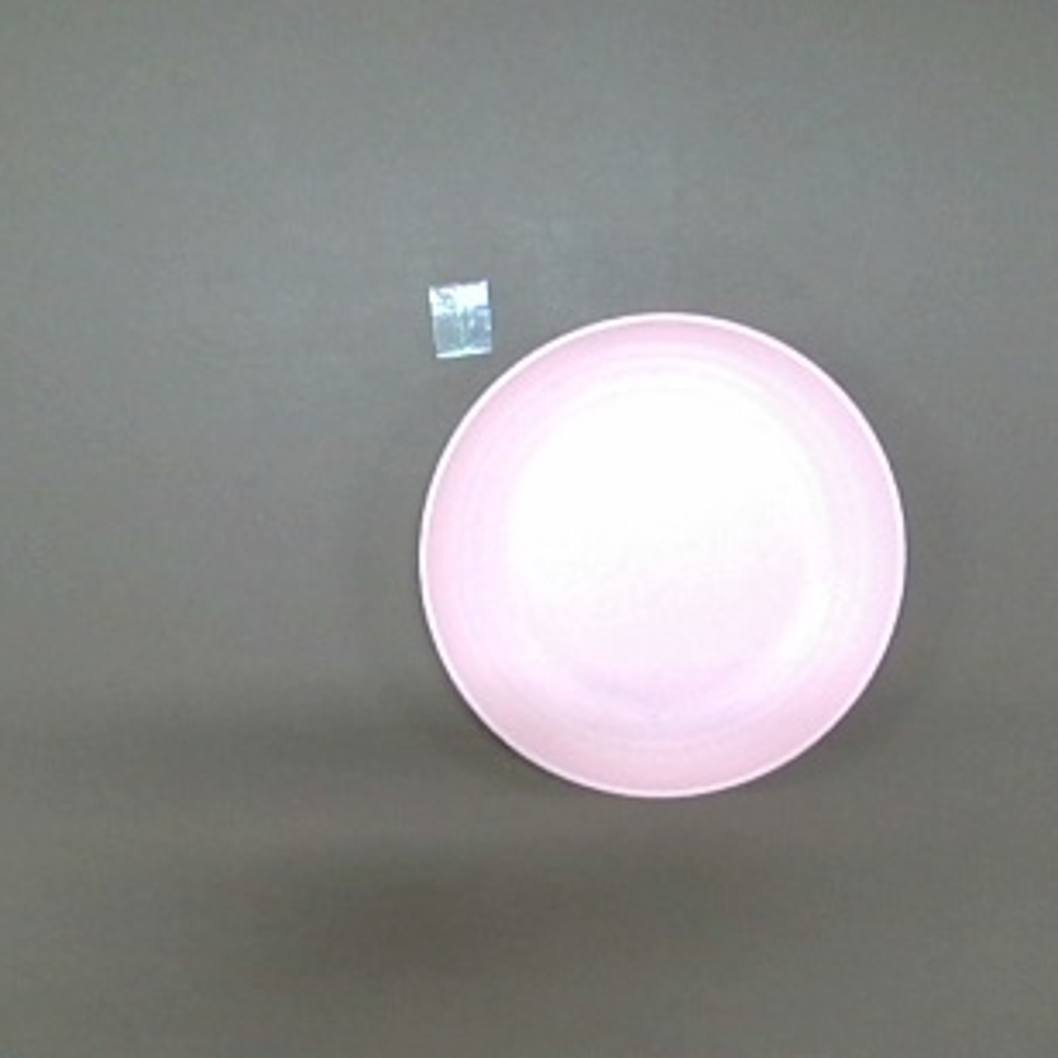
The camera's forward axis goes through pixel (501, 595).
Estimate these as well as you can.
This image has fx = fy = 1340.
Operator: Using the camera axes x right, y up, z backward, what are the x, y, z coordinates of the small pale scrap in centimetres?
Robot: (-1.8, 12.1, -55.5)
